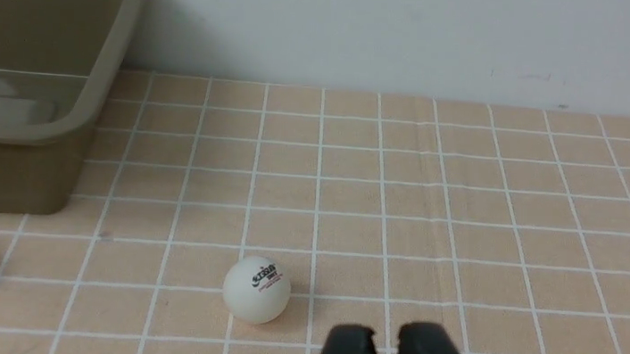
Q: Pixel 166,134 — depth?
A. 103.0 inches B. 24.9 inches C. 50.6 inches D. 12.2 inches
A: B
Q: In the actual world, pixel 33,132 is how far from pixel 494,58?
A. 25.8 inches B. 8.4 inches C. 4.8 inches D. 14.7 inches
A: D
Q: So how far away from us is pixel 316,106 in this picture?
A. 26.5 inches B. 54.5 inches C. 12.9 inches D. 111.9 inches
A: A
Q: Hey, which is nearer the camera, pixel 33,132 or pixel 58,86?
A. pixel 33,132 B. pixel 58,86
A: A
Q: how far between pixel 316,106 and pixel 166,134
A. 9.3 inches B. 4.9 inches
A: B
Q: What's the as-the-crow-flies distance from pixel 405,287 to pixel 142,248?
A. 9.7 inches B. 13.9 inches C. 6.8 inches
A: C
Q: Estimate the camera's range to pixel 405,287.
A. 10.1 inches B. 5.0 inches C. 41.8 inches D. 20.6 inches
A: D
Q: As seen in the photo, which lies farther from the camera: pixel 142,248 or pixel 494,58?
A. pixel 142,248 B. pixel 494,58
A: B
